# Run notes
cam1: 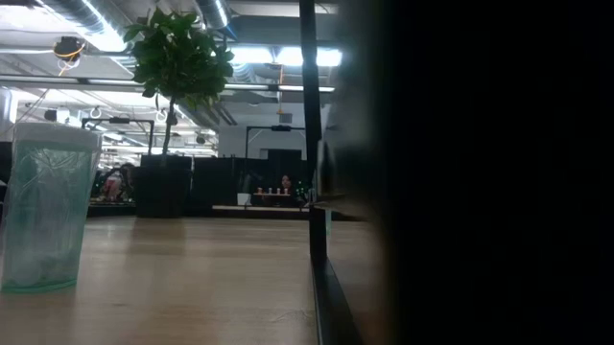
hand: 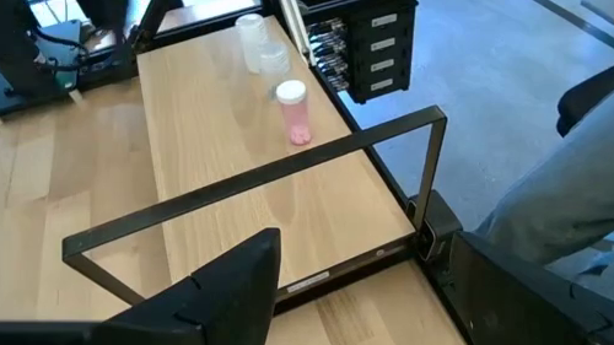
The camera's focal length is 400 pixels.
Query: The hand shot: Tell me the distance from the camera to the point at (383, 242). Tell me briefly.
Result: Approximately 0.319m.
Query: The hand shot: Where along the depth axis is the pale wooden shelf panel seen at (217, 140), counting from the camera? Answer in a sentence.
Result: Its depth is about 0.428m.
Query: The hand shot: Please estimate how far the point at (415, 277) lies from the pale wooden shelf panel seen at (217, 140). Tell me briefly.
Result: Approximately 0.243m.
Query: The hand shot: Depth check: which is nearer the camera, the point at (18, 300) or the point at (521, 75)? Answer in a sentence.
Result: The point at (18, 300) is in front.
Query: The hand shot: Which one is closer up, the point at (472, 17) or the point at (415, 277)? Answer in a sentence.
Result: The point at (415, 277) is nearer.
